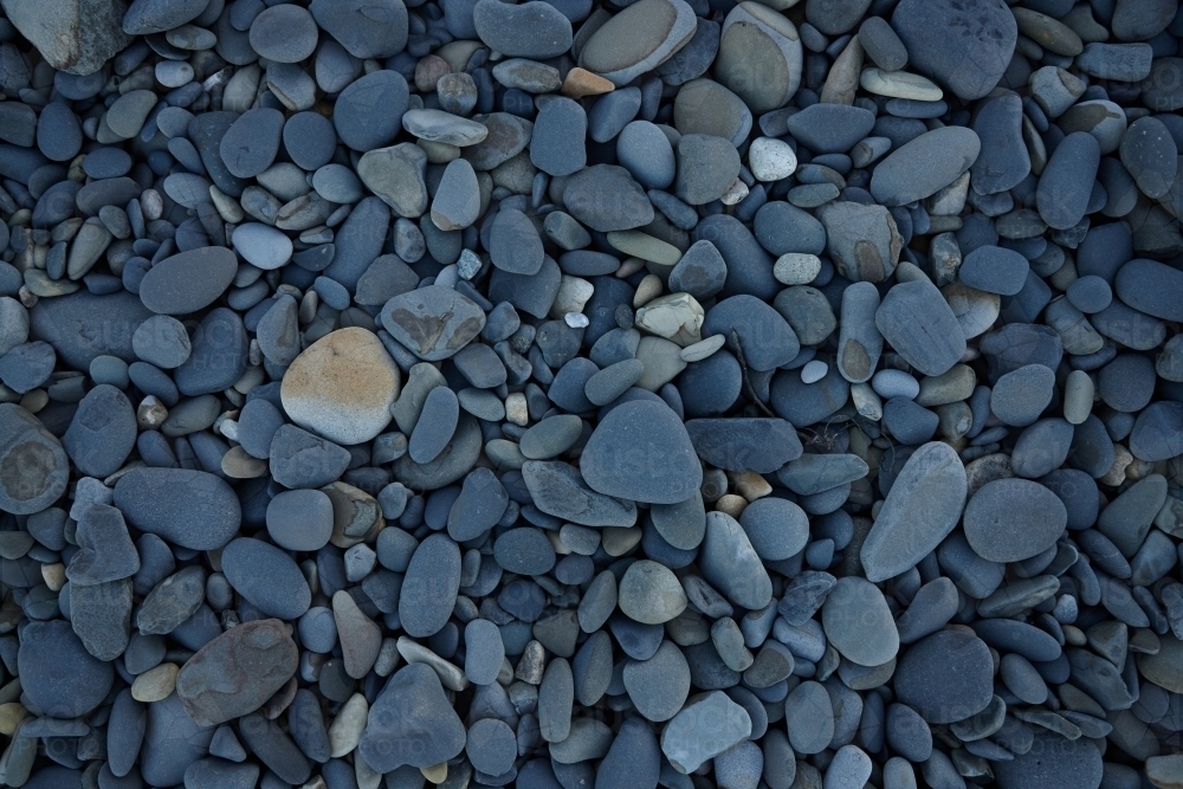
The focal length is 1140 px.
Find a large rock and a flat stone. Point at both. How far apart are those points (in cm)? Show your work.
Large rock: pixel (641, 456), depth ≈ 53.2 cm
Flat stone: pixel (180, 506), depth ≈ 54.2 cm
Gap in the image plane ≈ 22.1 cm
Depth gap = 54.2 - 53.2 = 1.0 cm
Straight-line distance = √(gap in the image plane² + depth gap²) = √(22.1² + 1.0²) = 22.1 cm
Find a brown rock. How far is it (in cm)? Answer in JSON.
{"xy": [237, 672], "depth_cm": 52.7}
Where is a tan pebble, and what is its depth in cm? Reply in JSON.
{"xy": [342, 387], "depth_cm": 54.9}
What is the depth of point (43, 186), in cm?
57.5
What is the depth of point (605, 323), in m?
0.569
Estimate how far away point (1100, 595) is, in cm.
56.4
